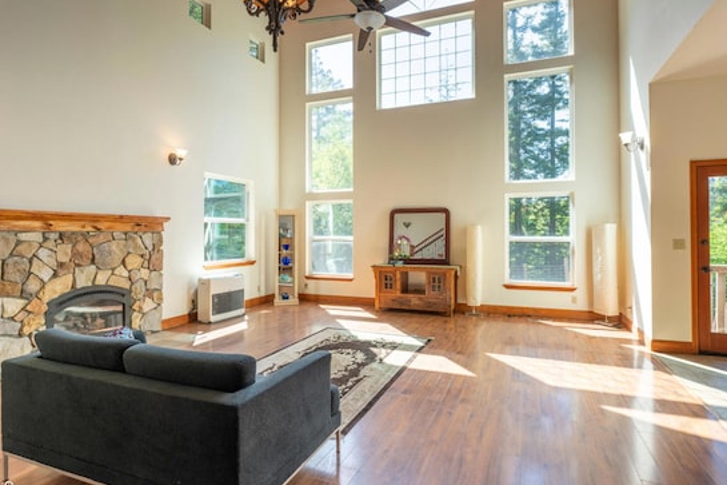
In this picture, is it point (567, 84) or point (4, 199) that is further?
point (567, 84)

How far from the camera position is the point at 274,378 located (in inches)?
70.3

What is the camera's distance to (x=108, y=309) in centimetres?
477

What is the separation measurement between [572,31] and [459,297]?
4455 mm

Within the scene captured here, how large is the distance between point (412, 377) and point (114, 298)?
365cm

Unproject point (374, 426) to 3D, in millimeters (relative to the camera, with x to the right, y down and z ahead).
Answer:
(80, 1245, 2687)

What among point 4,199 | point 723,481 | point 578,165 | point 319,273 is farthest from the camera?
point 319,273

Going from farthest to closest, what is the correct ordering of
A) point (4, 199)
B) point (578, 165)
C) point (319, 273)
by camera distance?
point (319, 273), point (578, 165), point (4, 199)

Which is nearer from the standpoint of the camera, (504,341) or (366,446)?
(366,446)

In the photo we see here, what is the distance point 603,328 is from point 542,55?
13.7ft

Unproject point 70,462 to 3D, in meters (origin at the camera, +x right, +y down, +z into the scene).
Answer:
(-1.38, 1.04, 1.96)

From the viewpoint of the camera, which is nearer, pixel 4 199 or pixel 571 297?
pixel 4 199

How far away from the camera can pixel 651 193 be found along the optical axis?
13.4ft

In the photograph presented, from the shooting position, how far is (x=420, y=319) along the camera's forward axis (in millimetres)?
5850

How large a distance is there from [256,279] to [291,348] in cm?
290

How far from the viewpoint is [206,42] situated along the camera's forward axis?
591 centimetres

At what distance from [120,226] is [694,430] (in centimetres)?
571

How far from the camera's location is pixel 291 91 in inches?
295

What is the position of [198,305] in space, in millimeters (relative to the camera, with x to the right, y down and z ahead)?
(-2363, 893, 5777)

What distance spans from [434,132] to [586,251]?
9.92 ft

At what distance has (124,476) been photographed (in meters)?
1.81

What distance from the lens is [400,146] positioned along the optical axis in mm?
6702

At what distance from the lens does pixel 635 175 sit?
4.64 metres
